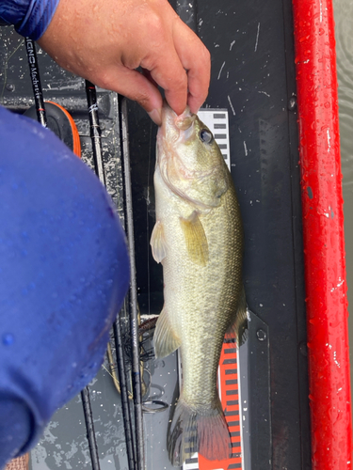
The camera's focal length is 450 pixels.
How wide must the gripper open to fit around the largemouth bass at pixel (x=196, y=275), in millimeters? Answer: Just about 76 mm.
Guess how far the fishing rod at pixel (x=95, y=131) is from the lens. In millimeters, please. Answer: Looks like 394 mm.
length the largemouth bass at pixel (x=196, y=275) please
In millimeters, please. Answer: It's about 345 mm long.
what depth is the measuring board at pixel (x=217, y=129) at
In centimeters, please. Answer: About 51.0 cm.
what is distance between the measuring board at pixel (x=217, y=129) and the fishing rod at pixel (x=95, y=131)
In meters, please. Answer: Best guess: 0.167 m.
